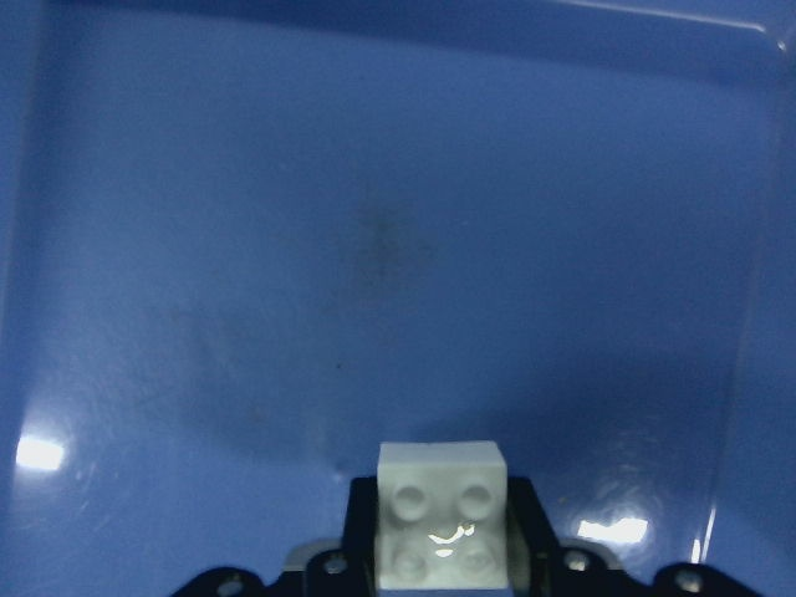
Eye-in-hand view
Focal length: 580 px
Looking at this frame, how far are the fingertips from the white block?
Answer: About 17 millimeters.
